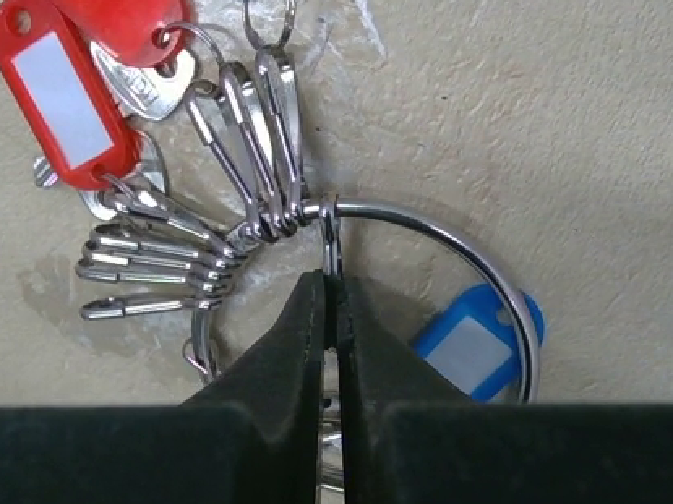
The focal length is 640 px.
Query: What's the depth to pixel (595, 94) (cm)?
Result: 12.7 centimetres
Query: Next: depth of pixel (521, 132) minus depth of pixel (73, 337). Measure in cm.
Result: -4.7 centimetres
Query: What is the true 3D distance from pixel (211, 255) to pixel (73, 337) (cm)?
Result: 5.6 centimetres
